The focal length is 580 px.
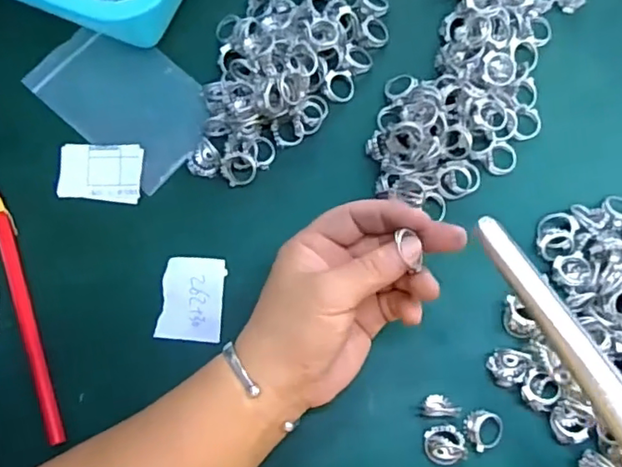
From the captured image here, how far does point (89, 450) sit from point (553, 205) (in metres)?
0.311

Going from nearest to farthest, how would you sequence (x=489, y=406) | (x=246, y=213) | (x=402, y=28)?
(x=489, y=406) → (x=246, y=213) → (x=402, y=28)

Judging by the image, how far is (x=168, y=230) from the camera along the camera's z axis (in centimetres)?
38.1

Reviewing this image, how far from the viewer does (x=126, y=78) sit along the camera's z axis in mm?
410

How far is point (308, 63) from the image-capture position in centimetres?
39.5

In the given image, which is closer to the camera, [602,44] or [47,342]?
[47,342]

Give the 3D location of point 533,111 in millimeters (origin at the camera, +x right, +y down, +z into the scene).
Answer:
(147, -80, 397)

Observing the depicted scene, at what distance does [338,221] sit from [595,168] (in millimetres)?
191

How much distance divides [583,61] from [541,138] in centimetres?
6.9

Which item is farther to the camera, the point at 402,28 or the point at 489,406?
the point at 402,28

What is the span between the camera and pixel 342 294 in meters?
0.281

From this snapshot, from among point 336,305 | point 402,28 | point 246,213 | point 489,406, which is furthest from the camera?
point 402,28

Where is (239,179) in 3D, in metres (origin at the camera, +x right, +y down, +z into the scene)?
(-0.046, -0.034, 0.386)

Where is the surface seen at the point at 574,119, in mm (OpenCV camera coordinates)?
(175, -74, 396)

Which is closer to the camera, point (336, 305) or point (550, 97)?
point (336, 305)

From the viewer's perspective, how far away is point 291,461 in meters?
0.331

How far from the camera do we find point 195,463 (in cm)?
28.1

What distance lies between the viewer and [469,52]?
1.276 ft

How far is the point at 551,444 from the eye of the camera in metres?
0.331

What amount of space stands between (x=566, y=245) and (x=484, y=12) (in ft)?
0.522

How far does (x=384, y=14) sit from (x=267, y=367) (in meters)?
0.271

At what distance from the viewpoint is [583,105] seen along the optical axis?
1.316ft

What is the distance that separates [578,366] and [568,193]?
159mm
